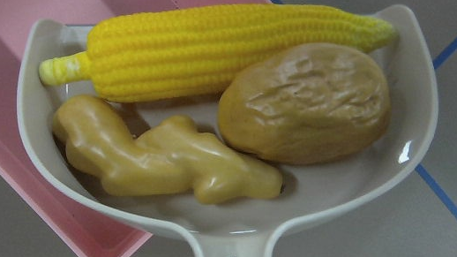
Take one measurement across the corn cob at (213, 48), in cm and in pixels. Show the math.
Real size ≈ 18.9 cm
Opposite edges: (40, 68), (394, 29)
Size in pixels = √((394 - 40)² + (68 - 29)²) = 356 px
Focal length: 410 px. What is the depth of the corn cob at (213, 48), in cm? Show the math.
Depth = focal length × real size / size in pixels = 410 × 18.9 / 356 = 21.8 cm
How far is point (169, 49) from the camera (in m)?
0.205
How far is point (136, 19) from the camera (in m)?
0.209
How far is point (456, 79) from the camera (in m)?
0.486
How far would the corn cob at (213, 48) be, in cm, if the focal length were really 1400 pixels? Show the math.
Depth = focal length × real size / size in pixels = 1400 × 18.9 / 356 = 74.3 cm
